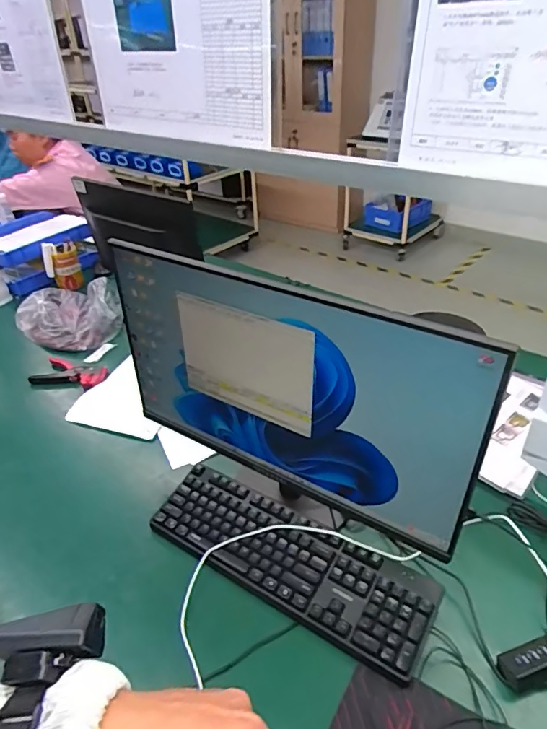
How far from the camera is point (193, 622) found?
67.7 centimetres

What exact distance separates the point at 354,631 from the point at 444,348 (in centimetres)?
40.0

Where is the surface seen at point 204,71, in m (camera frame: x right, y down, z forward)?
(-0.078, -0.332, 0.546)

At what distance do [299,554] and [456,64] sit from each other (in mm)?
622

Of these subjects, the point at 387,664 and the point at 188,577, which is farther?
the point at 188,577

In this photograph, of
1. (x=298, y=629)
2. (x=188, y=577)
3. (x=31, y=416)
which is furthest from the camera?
(x=31, y=416)

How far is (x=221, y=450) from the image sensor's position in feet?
2.59

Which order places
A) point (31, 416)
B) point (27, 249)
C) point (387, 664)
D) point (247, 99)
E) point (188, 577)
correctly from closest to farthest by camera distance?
1. point (247, 99)
2. point (387, 664)
3. point (188, 577)
4. point (31, 416)
5. point (27, 249)

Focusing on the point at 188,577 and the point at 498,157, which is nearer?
the point at 498,157

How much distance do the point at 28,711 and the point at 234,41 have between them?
602mm

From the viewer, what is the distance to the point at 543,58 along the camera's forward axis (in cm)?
35.7

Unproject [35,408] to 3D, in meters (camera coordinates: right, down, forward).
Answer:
(-0.556, 0.104, 1.127)

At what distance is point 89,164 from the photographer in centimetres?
226.1

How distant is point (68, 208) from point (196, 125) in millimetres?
1734

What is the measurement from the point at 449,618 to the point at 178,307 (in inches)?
22.30

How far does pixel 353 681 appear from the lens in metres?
0.60

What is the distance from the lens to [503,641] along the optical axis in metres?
0.66

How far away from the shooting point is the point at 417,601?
640mm

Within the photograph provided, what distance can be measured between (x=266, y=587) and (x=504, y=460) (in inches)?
19.10

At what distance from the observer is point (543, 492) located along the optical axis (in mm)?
861

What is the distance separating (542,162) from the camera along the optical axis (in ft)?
1.27

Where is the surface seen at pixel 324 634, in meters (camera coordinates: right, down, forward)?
(0.067, 0.354, 0.634)

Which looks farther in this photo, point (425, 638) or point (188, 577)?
point (188, 577)
